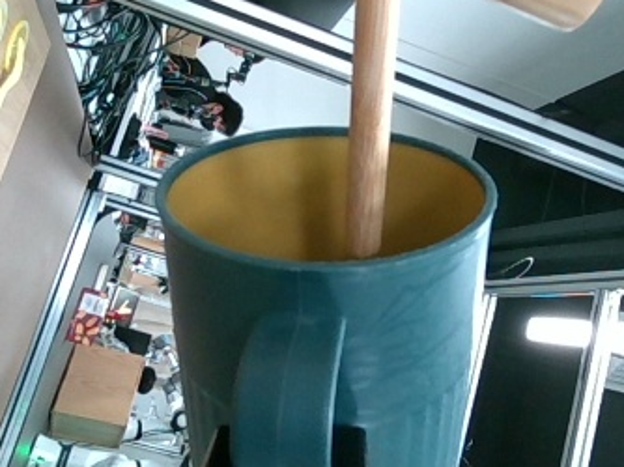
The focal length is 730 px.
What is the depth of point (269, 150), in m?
0.198
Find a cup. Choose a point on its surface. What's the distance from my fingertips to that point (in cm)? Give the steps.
Where the fingertips would meet: at (289, 466), depth ≈ 16.4 cm
Cup: at (301, 339), depth ≈ 13.6 cm
Ahead = object depth − fingertip depth = 13.6 − 16.4 = -2.8 cm
Right of the fingertips ≈ 0.4 cm
Down from the fingertips ≈ -3.5 cm
Distance = √(ahead² + right² + down²) = √((-2.8)² + 0.4² + (-3.5)²) = 4.5 cm
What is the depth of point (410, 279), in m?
0.144
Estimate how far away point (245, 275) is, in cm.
14.2
